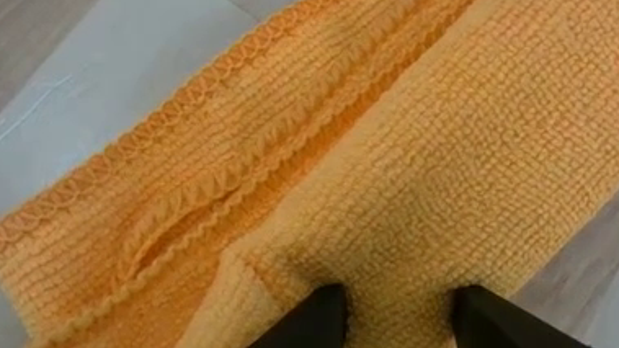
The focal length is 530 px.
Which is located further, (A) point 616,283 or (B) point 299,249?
(A) point 616,283

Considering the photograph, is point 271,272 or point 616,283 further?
point 616,283

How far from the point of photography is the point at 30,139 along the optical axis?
10.9 centimetres

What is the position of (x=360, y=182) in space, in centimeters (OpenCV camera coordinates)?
(1.0, 0.2, 10.1)

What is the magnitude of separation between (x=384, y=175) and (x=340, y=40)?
3.2cm

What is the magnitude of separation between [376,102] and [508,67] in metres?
0.03

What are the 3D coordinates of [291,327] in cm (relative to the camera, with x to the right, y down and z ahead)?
(-0.3, 2.4, 8.2)

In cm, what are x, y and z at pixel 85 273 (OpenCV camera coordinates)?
(-4.2, 1.9, 10.2)

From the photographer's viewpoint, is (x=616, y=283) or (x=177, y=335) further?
(x=616, y=283)

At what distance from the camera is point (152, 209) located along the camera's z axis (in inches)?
4.12

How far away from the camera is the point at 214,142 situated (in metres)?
0.11

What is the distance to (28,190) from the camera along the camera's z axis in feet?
0.35

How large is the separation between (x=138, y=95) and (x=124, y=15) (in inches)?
0.68

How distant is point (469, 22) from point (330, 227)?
2.06 inches

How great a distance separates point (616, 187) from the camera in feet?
0.35

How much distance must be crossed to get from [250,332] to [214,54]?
5.9cm

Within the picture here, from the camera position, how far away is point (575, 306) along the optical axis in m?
0.12

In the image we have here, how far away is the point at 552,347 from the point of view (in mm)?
71

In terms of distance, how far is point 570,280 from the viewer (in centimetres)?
12.0

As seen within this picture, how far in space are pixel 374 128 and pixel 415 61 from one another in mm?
19

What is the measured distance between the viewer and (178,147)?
10.8cm
